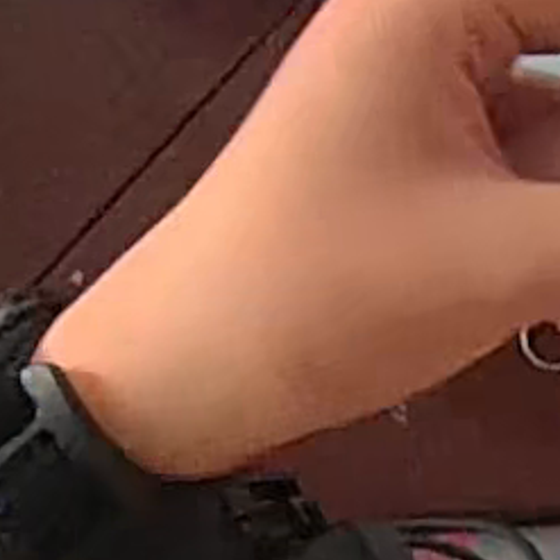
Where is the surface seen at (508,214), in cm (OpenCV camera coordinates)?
(3.8, -1.1, 21.7)

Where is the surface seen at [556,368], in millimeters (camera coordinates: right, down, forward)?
(159, 50, 767)

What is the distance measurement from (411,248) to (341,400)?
2.8 cm

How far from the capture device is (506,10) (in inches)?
8.73

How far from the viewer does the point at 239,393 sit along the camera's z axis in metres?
0.220

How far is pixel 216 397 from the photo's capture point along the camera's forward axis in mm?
221

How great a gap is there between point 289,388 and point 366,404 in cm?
1.3

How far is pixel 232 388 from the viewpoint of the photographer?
0.220 m

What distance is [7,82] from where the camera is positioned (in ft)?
2.604

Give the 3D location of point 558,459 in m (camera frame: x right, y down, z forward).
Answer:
(0.161, 0.103, 0.774)

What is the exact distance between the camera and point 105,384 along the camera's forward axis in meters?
0.226

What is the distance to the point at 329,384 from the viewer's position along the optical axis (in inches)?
8.67

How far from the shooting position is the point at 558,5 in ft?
0.732

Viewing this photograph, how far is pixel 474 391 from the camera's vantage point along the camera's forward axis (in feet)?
2.546
